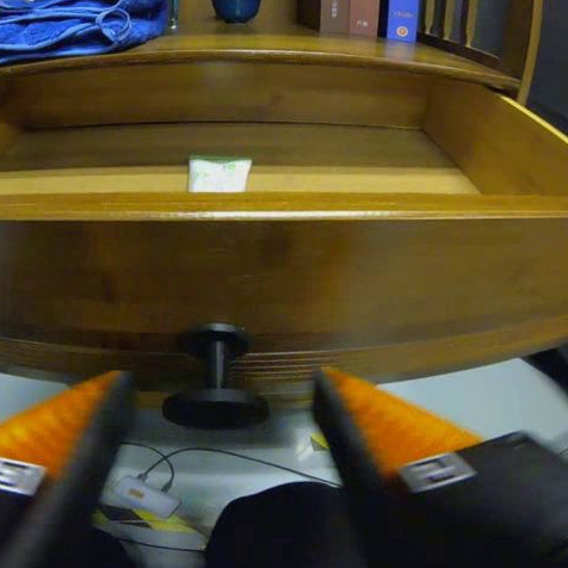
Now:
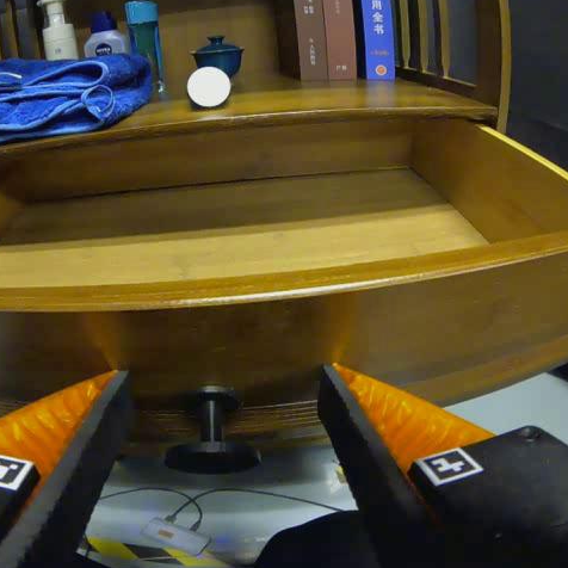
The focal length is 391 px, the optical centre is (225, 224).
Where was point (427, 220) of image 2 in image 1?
[437, 181]
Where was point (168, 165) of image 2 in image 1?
[175, 101]
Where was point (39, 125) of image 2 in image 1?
[48, 46]
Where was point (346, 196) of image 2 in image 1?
[355, 148]
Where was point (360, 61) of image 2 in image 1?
[382, 20]
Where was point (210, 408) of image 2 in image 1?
[217, 350]
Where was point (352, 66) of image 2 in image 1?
[373, 24]
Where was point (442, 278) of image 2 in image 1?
[479, 211]
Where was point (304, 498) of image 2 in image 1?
[274, 462]
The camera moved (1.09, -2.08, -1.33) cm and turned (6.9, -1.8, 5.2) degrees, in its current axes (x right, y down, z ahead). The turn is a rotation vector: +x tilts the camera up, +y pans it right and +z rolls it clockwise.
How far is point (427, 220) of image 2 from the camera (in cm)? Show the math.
Same point in image 1: (437, 181)
Lens distortion: too large to triangulate
Estimated depth ≈ 32.8 cm
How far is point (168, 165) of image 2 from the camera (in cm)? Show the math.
Same point in image 1: (175, 101)
Lens distortion: too large to triangulate
Estimated depth ≈ 42.1 cm
